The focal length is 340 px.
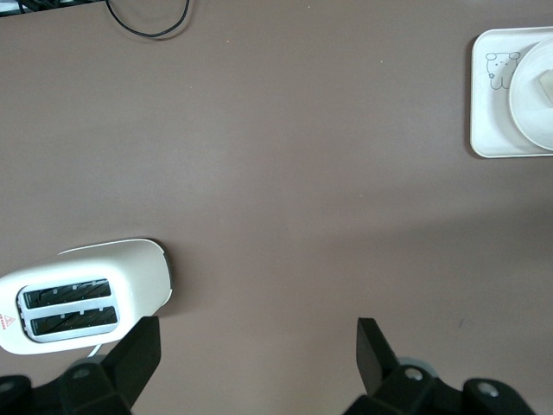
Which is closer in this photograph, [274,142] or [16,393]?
[16,393]

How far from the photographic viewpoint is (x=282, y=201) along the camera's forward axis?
24.38 inches

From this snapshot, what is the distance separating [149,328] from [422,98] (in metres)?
0.612

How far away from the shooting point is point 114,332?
1.581 feet

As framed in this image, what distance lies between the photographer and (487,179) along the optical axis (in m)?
0.612

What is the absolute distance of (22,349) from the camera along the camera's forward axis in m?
0.484

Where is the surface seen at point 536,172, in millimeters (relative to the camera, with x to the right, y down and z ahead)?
(473, -71, 610)

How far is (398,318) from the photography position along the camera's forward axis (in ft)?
2.093

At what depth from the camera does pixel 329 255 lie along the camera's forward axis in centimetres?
62.8

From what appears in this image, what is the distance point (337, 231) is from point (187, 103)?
0.360m

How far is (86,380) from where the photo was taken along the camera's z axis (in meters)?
0.100

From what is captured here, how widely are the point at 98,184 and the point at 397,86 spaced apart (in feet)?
1.890

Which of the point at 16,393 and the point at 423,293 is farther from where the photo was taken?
the point at 423,293

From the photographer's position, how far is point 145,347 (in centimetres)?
13.6

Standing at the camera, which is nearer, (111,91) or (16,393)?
(16,393)

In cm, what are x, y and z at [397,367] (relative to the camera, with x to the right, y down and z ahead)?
(4.0, 5.3, 11.2)

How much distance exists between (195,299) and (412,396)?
1.935 feet

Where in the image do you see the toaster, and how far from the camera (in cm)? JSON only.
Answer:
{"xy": [86, 293], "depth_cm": 51.7}
